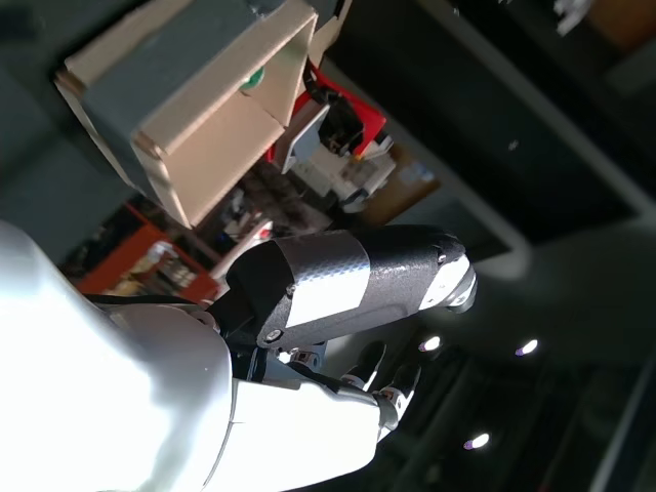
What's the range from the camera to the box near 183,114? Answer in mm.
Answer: Roughly 283 mm from the viewpoint.
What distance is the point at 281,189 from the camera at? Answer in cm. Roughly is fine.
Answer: It's about 233 cm away.
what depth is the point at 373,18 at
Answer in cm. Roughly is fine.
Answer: Maybe 265 cm.
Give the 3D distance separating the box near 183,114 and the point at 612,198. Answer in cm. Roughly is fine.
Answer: Roughly 318 cm in a straight line.
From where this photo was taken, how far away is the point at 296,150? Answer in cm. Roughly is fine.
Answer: Somewhere near 202 cm.
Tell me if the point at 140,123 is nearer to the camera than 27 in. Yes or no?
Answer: yes
